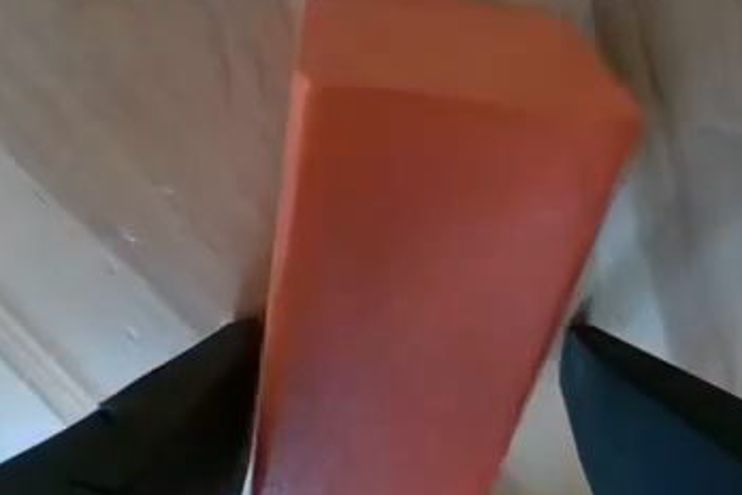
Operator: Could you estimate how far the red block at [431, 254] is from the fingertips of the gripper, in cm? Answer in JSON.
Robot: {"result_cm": 4}
